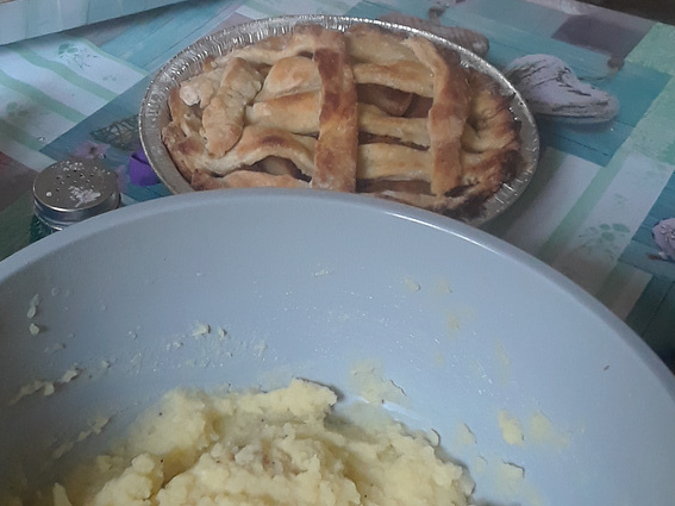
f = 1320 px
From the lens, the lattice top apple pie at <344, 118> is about 77 centimetres away.
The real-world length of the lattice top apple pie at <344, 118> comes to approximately 21 centimetres.
